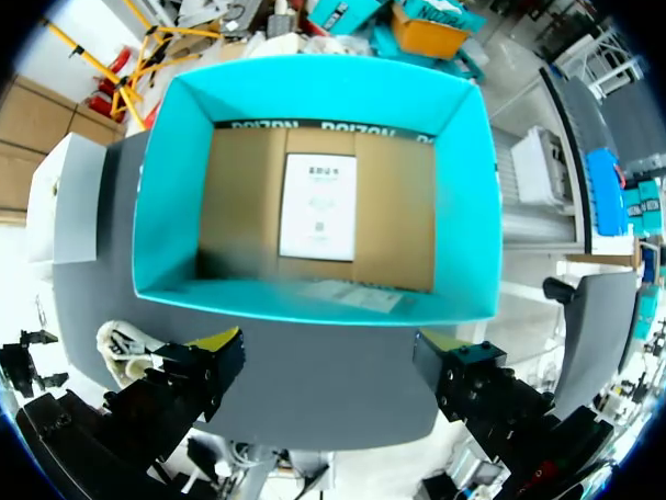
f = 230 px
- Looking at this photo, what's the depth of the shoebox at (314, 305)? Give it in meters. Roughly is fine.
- Maybe 0.23 meters.
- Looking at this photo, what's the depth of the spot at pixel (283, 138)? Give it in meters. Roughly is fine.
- Maybe 0.34 meters.
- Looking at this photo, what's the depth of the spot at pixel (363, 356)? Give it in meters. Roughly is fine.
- Maybe 0.35 meters.
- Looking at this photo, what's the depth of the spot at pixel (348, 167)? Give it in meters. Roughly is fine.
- Maybe 0.35 meters.
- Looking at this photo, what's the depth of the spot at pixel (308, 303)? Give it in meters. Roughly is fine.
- Maybe 0.24 meters.
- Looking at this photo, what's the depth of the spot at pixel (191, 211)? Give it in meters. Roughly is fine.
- Maybe 0.31 meters.
